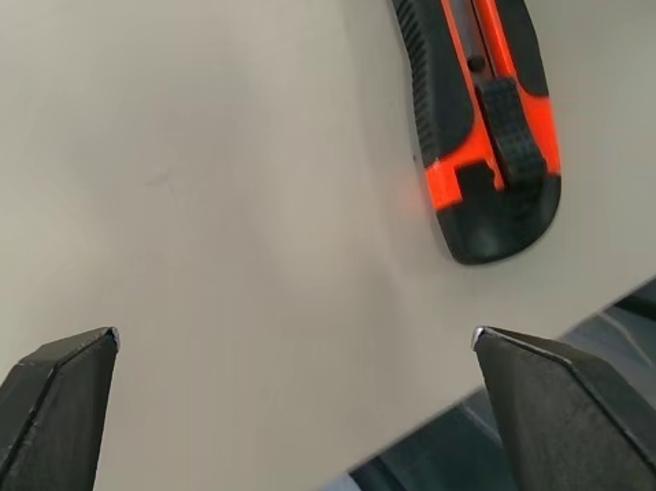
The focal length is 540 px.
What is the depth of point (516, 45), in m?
0.156
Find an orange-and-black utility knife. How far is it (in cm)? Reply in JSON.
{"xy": [481, 97], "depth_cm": 15.5}
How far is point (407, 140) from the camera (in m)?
0.173
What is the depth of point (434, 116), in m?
0.158
